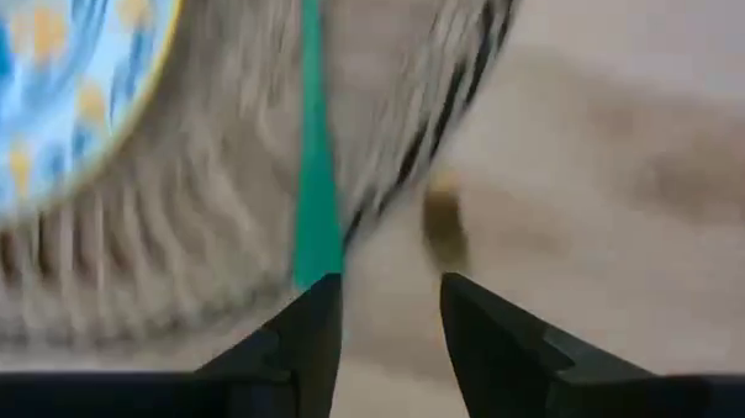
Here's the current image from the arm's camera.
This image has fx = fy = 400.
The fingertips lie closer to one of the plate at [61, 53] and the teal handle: the teal handle.
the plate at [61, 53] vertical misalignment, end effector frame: Up by 0.061 m.
